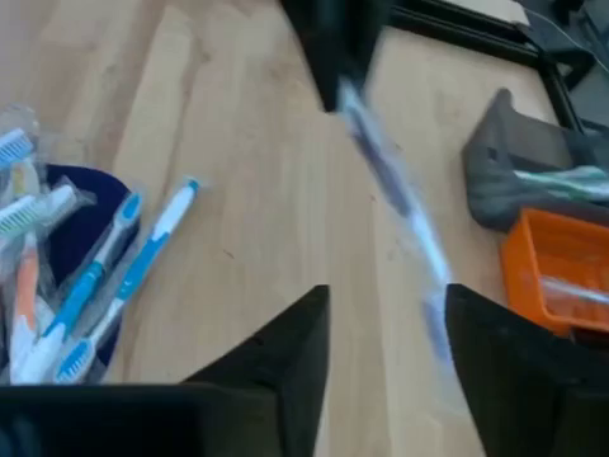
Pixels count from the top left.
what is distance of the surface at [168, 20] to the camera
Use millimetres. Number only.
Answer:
466
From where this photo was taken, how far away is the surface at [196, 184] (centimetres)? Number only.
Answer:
36.6
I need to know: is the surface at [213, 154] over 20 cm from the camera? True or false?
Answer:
true
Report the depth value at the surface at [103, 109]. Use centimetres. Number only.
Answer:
38.9
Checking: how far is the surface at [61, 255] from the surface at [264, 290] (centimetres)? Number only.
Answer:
14.7
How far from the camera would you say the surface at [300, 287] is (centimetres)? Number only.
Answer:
34.5
